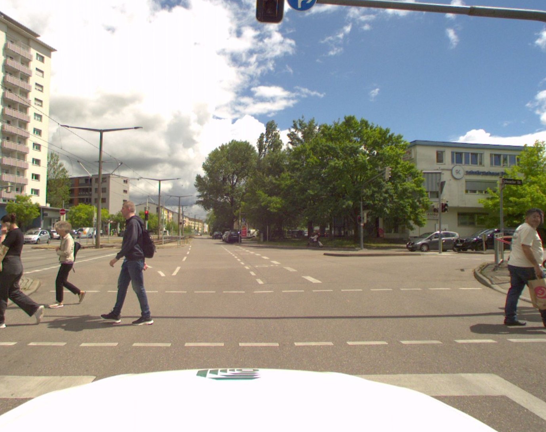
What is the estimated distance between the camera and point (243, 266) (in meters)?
15.3

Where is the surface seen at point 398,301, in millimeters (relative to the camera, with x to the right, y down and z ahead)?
(2421, 1665, 7890)

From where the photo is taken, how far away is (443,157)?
44119mm

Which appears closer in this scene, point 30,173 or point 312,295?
point 312,295

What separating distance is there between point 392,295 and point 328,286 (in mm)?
1621

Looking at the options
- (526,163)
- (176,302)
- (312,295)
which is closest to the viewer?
(176,302)

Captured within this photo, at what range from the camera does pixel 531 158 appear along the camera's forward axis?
137ft

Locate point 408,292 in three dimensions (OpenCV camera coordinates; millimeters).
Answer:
(2965, 1696, 8997)

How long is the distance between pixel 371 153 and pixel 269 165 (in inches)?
756

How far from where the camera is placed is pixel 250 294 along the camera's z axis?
8.53 metres

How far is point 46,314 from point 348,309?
516cm

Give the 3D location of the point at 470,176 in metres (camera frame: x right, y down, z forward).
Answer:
(20.34, -3.99, 43.45)

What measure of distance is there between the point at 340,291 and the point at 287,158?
39.3 metres

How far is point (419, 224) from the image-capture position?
1429 inches

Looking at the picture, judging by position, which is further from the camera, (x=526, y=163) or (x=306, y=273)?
(x=526, y=163)

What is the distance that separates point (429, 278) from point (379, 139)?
25.3 m

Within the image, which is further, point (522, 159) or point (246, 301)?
point (522, 159)

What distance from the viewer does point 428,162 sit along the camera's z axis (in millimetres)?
42264

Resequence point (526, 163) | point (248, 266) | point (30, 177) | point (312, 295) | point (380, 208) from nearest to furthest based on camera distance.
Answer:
point (312, 295)
point (248, 266)
point (380, 208)
point (526, 163)
point (30, 177)

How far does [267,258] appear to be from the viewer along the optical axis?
19114 mm

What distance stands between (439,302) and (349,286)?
2.50 meters

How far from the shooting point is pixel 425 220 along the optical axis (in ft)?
117

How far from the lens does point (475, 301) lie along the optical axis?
801cm
